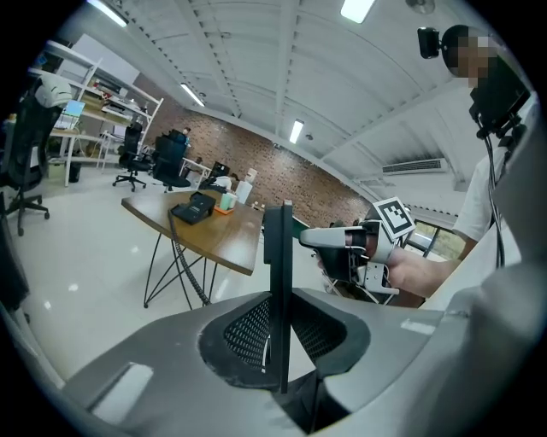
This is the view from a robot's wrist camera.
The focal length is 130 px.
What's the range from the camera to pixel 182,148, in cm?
165 centimeters

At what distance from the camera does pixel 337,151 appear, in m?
2.83 meters

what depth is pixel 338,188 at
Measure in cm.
408 centimeters

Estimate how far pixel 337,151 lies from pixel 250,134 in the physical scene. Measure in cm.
269 centimeters

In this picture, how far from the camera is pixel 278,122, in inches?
113 inches

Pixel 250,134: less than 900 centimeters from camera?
yes

